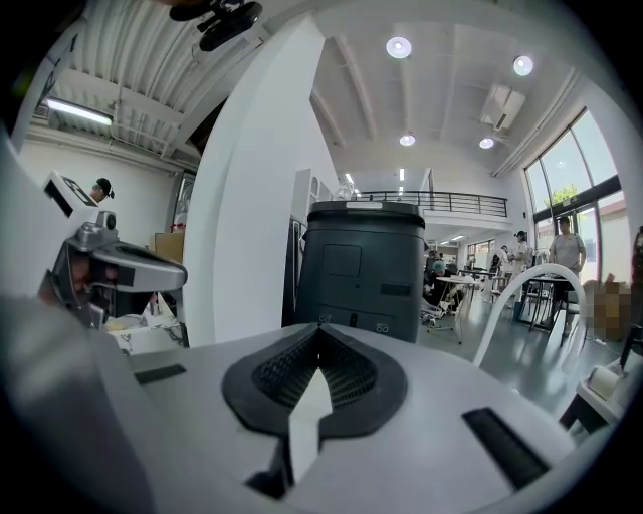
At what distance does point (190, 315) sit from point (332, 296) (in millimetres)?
492

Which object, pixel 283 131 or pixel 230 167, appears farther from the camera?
pixel 283 131

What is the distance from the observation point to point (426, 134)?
3691mm

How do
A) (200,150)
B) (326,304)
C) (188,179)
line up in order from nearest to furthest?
(326,304) < (188,179) < (200,150)

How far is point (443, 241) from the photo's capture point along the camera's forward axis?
4.828m

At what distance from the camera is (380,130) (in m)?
4.230

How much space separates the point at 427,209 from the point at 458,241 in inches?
75.84

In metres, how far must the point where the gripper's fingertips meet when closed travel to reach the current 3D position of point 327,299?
0.515

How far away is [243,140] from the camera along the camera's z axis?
0.287 m

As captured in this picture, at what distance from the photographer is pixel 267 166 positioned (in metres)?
0.372

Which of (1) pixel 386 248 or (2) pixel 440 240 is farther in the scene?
(2) pixel 440 240

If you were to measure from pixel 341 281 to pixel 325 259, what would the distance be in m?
0.110

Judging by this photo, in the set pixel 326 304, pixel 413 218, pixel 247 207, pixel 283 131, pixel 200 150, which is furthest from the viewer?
pixel 200 150

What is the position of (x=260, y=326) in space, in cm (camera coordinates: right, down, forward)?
(-17.6, 21.7, 39.5)

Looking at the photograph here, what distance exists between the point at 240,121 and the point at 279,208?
0.853ft

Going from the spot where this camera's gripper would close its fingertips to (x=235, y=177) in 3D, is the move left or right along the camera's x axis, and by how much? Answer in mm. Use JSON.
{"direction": "left", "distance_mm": 186}

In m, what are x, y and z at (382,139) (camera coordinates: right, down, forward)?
(2.200, -4.102, 4.530)

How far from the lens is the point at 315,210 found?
0.590m

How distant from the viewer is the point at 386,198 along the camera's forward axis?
517.7cm

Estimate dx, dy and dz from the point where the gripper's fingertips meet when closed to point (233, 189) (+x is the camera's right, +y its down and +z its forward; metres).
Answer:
(-0.188, -0.192, 0.188)

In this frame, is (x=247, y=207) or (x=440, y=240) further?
(x=440, y=240)

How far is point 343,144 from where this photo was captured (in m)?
5.080

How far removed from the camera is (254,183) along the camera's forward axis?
0.343m

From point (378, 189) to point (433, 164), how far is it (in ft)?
7.420

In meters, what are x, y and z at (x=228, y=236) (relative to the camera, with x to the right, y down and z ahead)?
(-0.201, -0.034, 0.297)

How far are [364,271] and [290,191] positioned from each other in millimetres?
392

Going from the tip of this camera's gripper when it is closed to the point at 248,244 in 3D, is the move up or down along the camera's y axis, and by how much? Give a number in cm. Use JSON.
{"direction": "up", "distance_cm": 7.1}
